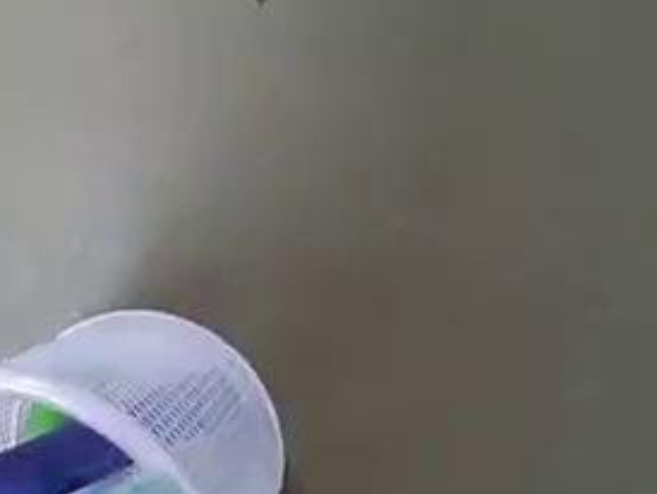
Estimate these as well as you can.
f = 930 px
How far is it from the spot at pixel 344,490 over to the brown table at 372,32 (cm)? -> Roughly 12 cm.
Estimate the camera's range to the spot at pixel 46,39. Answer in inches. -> 10 in from the camera.
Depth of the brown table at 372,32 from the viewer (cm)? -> Looks like 25 cm.
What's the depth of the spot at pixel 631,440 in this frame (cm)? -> The spot at pixel 631,440 sits about 25 cm away.
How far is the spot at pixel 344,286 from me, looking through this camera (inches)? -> 10 in or so.
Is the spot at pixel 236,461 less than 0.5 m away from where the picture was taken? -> Yes
